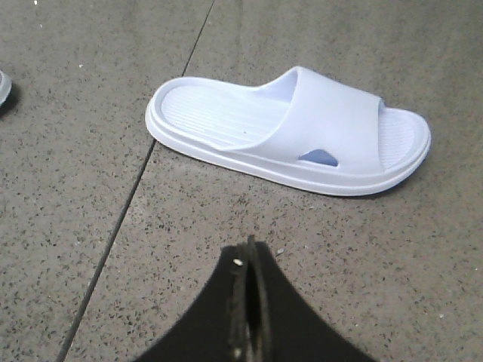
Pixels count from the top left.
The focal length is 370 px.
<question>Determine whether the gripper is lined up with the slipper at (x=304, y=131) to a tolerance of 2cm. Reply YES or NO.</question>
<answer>NO</answer>
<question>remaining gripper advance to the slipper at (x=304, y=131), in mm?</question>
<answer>Counting only the direction the gripper points, the slipper at (x=304, y=131) is ahead of the jaw tips by 179mm.</answer>
